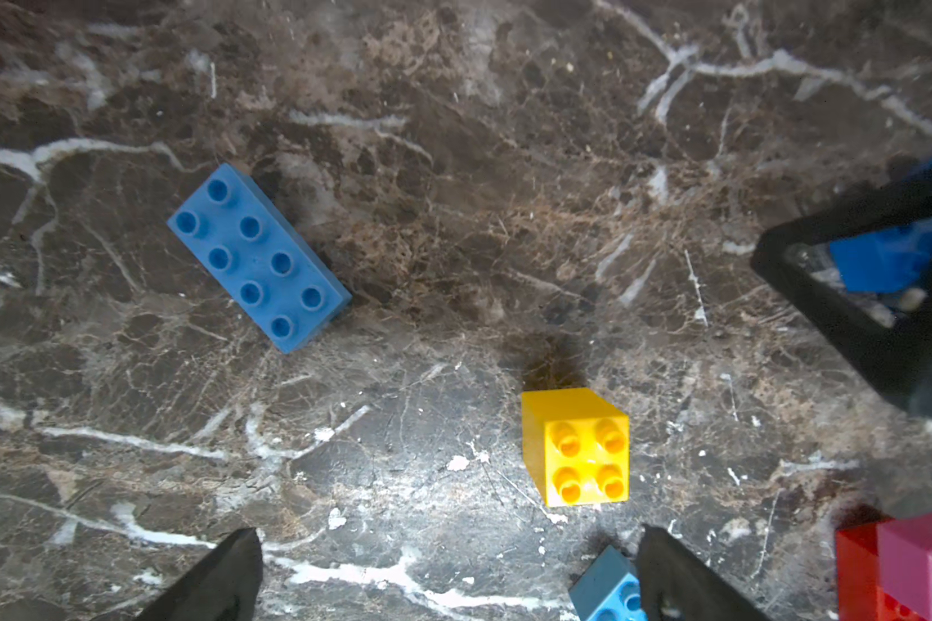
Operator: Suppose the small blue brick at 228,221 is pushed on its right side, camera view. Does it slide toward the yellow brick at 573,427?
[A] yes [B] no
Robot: B
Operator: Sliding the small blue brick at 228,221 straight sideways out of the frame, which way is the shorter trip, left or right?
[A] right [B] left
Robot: B
